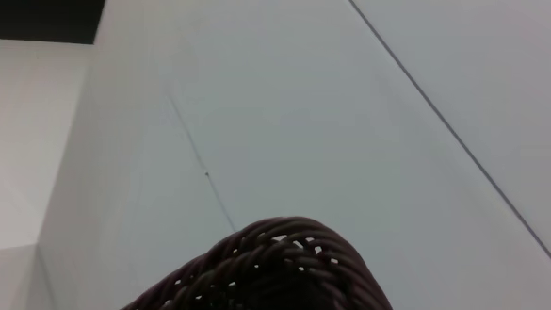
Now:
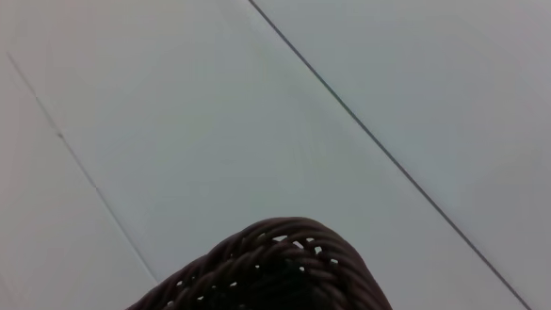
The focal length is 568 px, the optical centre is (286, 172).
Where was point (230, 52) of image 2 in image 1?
[378, 122]
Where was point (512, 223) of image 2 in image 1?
out of view
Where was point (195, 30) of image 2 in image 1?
[344, 97]
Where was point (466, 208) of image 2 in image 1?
out of view
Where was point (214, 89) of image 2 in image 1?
[358, 158]
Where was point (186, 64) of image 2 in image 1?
[332, 130]
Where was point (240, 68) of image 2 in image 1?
[387, 140]
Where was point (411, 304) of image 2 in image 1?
out of view
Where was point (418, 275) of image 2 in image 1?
out of view
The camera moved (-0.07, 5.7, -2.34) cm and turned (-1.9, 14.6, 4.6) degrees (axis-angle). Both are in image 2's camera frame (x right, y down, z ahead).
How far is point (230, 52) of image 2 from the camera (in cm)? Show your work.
Match in image 1: (378, 122)
Lens distortion: small
Corrected for the turn = (378, 122) rotated by (1.9, -14.6, -4.6) degrees = (227, 102)
Parallax in y = 102 − 52 = 50 px
Pixels from centre = 102 − 172 = -70 px
Depth = (focal length × move down − pixels from centre × move ahead) / parallax = (568 × 5.7 − (-70) × (-2.34)) / 50 = (3237.6 − 163.8) / 50 = 3073.8 / 50 = 61.5 cm
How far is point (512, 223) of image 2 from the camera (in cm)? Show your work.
Match in image 1: out of view, so can't triangulate
Depth ≈ 46.4 cm
